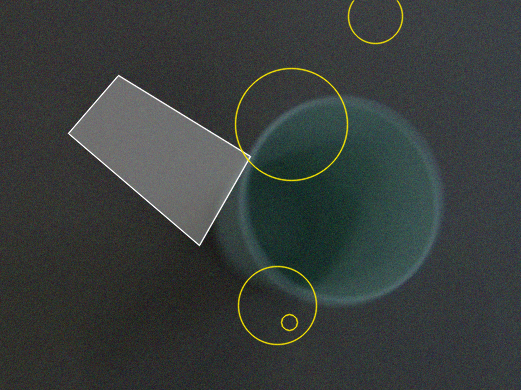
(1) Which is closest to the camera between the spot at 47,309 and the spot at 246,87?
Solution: The spot at 47,309.
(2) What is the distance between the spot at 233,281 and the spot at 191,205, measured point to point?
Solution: 1.6 inches.
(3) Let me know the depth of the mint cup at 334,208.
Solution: 12.5 inches.
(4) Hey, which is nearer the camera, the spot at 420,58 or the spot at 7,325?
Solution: The spot at 7,325.
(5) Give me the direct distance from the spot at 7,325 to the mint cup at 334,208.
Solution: 6.1 inches.
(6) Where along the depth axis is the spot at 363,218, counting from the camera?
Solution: 11.7 inches.
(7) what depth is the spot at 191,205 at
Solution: 12.3 inches.
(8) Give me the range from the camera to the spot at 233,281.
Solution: 12.3 inches.
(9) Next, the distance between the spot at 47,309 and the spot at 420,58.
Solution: 8.9 inches.
